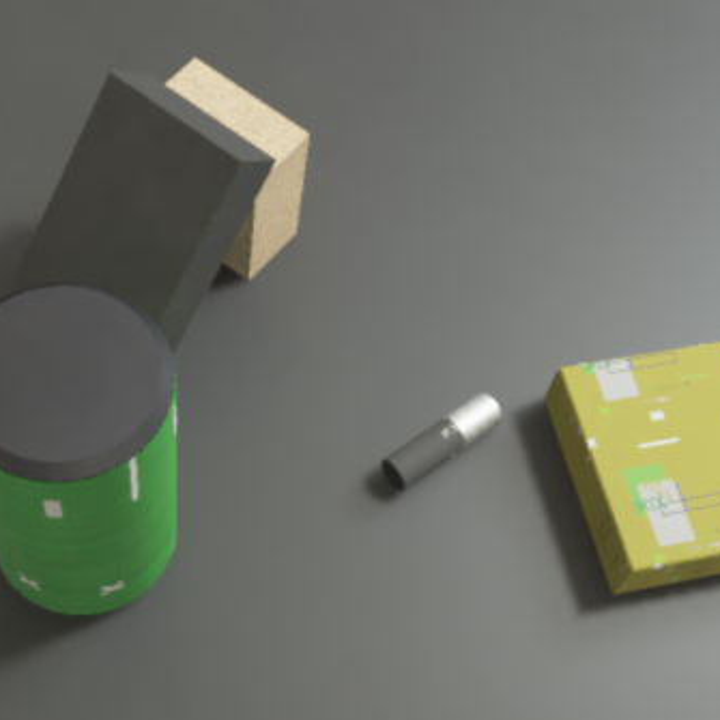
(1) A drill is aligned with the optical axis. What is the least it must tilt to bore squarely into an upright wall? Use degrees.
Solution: roughly 59°
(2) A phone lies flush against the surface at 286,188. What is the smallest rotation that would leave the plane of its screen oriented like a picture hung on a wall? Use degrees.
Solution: roughly 0°
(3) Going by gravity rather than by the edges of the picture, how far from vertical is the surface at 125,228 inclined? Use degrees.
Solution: roughly 42°
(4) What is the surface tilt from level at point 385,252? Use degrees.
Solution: roughly 0°
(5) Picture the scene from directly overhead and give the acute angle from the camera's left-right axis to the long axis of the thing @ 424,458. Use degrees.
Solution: roughly 39°
